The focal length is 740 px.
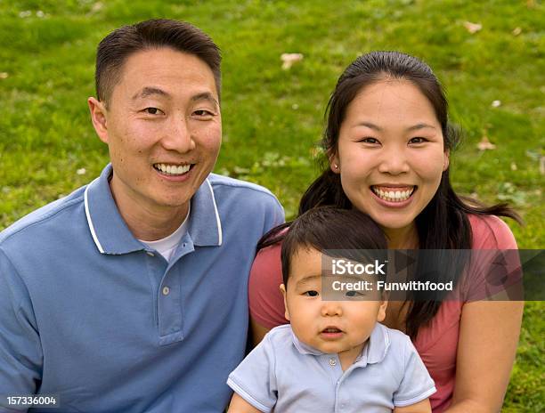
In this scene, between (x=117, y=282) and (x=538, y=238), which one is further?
(x=538, y=238)

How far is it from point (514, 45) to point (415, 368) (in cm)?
521

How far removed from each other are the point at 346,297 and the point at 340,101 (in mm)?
759

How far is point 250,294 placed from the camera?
2986 mm

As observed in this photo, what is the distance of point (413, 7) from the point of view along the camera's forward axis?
312 inches

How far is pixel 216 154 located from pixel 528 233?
2.74 m

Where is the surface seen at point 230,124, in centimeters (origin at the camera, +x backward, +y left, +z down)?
(-614, 35, -68)

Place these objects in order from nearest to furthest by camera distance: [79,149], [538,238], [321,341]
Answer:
1. [321,341]
2. [538,238]
3. [79,149]

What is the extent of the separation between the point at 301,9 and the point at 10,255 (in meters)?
6.07

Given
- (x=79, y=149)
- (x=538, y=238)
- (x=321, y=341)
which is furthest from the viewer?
(x=79, y=149)

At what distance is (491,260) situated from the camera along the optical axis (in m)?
2.80

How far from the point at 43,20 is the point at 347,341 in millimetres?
6333

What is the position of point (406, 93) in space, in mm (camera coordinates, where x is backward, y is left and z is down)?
(-2666, -481, -405)

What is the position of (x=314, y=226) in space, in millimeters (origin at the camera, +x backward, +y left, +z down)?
(-2600, -148, 70)

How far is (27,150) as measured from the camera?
5781 millimetres

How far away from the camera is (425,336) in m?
2.81

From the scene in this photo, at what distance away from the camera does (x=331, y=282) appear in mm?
2523

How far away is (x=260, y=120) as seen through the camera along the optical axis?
6.16 m

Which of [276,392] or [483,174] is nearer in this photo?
[276,392]

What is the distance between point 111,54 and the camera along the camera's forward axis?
2.78 m

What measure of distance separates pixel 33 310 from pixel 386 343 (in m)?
1.26

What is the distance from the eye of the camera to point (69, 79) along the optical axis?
6.77 meters
